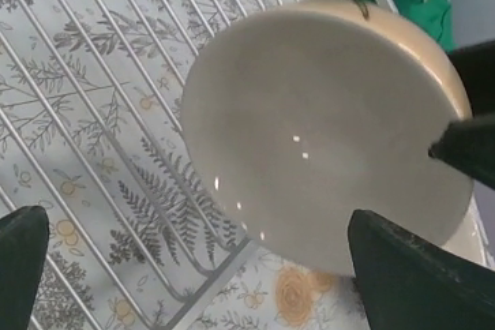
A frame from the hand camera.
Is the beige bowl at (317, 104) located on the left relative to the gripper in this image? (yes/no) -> No
